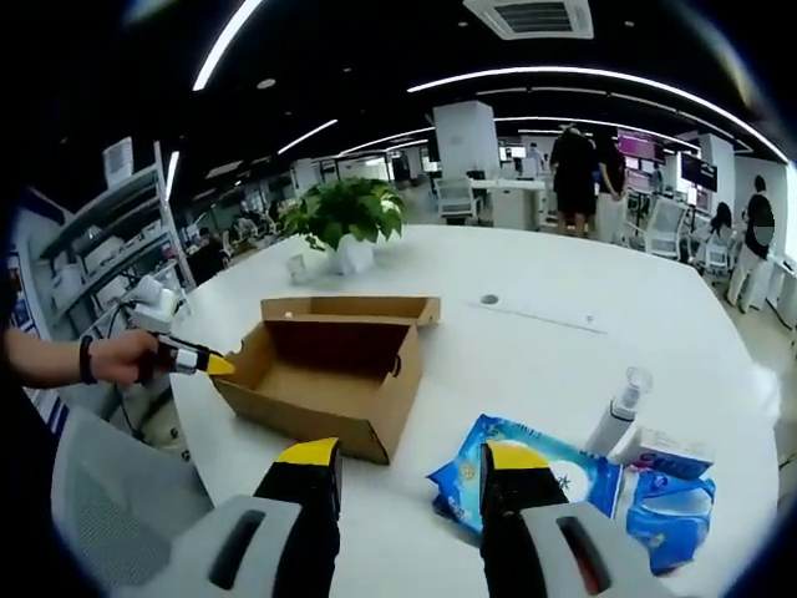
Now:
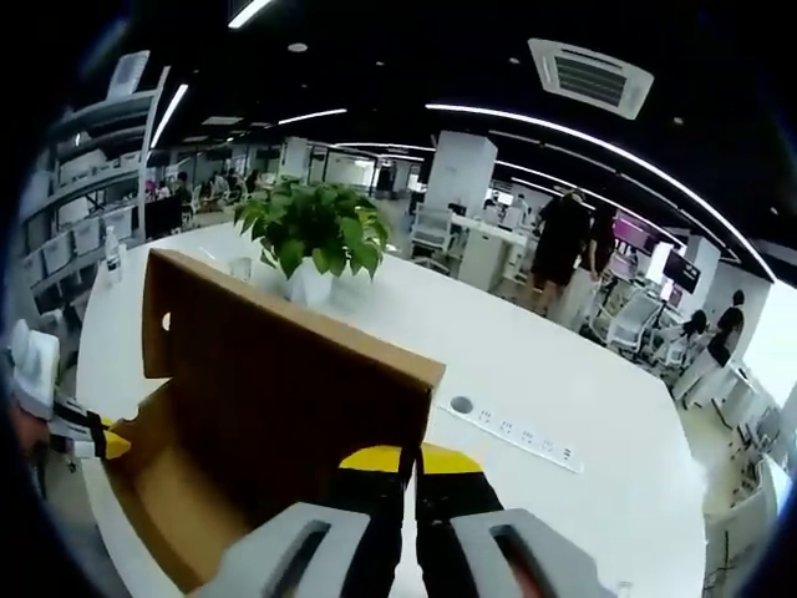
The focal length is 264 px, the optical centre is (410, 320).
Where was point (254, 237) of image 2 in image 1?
[300, 233]
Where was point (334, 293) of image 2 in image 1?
[376, 258]
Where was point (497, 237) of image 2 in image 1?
[517, 188]
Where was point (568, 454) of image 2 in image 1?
[591, 319]
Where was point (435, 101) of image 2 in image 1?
[414, 84]
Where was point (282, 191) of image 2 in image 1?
[311, 193]
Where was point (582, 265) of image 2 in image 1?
[601, 190]
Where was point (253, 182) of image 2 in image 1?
[276, 211]
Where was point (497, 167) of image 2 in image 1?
[498, 125]
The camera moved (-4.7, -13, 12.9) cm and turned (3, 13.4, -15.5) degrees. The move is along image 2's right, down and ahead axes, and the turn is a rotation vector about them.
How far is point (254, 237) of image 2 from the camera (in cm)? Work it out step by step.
Match in image 1: (300, 233)
Lens distortion: too large to triangulate
Depth ≈ 48.3 cm
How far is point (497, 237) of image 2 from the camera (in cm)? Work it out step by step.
Match in image 1: (517, 188)
Lens distortion: too large to triangulate
Depth ≈ 280.1 cm
